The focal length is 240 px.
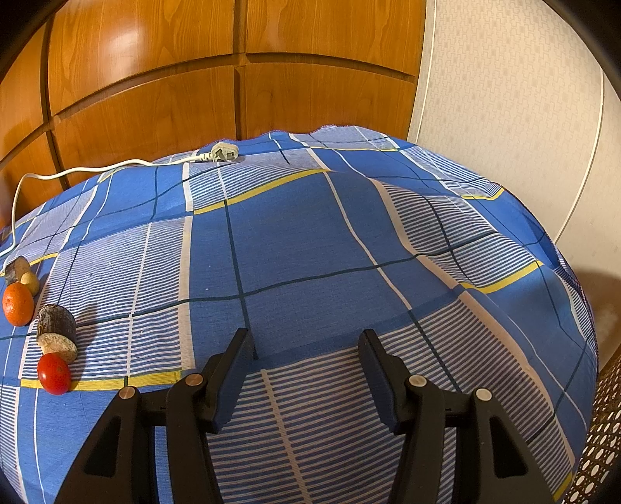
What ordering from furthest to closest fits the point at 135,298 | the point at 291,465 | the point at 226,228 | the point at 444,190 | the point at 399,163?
the point at 399,163 → the point at 444,190 → the point at 226,228 → the point at 135,298 → the point at 291,465

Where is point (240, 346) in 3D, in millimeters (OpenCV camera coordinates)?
(-29, 33, 97)

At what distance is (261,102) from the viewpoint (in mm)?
342

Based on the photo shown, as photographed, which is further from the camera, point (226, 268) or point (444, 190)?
point (444, 190)

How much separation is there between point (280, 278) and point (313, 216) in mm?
70

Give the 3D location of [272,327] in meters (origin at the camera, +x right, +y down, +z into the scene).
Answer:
(-0.018, 0.031, 0.129)

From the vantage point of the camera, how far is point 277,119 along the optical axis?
377mm

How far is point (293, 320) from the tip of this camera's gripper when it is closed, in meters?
0.013

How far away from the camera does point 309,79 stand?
33.4 centimetres

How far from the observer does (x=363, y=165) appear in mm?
303

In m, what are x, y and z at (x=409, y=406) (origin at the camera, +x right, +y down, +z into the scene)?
(0.034, 0.044, 0.063)

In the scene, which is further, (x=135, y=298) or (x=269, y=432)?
(x=135, y=298)

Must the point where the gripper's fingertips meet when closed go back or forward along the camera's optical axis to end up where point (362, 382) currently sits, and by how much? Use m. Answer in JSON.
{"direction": "back", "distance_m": 0.021}

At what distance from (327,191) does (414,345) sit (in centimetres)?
14.5

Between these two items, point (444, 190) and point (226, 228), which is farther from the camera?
point (444, 190)

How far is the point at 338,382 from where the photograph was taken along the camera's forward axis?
10.8 centimetres

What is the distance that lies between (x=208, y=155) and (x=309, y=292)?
9.70 inches

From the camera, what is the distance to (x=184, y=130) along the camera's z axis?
0.326m

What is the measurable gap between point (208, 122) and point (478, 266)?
44.3 centimetres

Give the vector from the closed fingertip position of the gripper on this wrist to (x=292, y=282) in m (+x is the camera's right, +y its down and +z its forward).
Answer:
(-0.010, -0.029, 0.024)

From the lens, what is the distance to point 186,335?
0.393 ft

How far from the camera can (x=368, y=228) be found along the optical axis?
0.635ft

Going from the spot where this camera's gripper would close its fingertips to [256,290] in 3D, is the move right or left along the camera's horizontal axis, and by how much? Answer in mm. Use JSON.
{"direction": "left", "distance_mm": 32}

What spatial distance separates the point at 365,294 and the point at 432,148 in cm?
48.6

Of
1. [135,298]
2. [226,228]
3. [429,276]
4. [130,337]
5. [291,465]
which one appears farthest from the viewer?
[226,228]

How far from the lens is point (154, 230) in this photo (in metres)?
0.185
